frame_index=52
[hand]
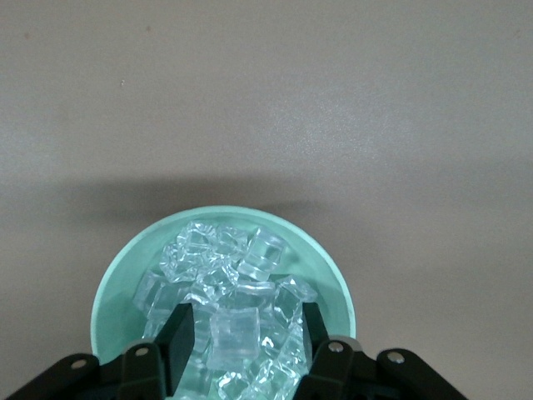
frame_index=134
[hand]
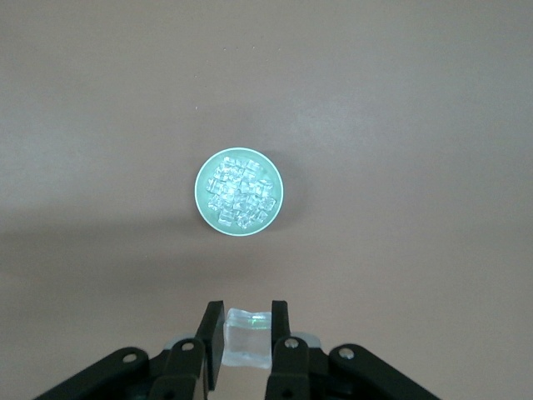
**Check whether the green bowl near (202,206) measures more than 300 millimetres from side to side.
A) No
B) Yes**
A

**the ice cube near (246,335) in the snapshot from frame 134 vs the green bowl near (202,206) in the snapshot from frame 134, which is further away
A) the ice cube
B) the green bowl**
B

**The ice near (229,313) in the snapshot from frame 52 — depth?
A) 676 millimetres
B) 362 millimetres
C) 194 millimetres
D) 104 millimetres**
C

